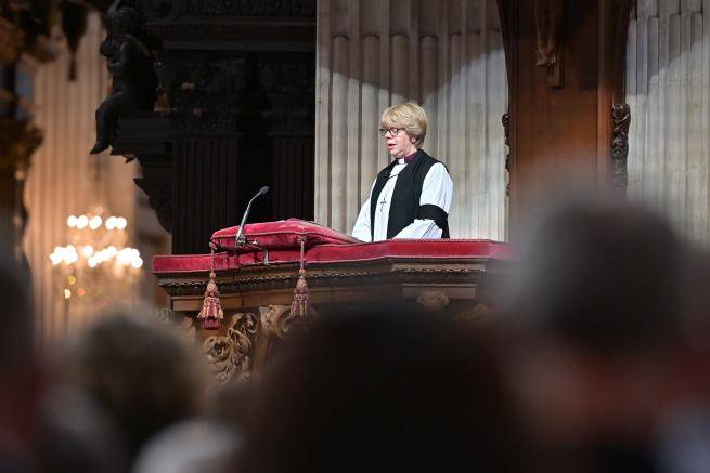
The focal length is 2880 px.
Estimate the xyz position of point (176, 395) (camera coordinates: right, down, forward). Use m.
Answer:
(-0.23, 0.21, 3.73)

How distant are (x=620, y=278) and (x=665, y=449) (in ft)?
0.75

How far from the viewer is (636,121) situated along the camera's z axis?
50.1 feet

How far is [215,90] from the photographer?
22.9 metres

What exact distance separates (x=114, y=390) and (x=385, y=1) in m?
14.3

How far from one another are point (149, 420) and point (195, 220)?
18.8m

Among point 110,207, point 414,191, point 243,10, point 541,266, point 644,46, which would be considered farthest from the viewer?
point 110,207

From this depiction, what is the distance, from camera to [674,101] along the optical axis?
15.4 metres

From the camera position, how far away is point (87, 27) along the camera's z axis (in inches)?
1586

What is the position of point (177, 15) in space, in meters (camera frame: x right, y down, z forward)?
(-1.39, -1.73, 22.50)

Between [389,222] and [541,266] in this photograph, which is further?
[389,222]

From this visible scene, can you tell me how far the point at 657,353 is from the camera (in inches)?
115

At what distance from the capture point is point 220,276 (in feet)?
39.1

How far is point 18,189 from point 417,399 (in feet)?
120

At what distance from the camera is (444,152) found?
56.9ft

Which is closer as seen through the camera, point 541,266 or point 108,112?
point 541,266

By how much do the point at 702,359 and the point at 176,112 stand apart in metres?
20.0

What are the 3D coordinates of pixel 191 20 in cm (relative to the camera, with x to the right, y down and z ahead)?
(-128, -169, 2252)

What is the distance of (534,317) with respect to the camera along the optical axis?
292 cm

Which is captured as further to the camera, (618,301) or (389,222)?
(389,222)

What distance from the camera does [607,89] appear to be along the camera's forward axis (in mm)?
14778

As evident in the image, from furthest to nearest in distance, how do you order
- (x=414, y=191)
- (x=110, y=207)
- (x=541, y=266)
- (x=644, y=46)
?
1. (x=110, y=207)
2. (x=644, y=46)
3. (x=414, y=191)
4. (x=541, y=266)

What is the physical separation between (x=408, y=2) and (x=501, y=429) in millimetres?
15257
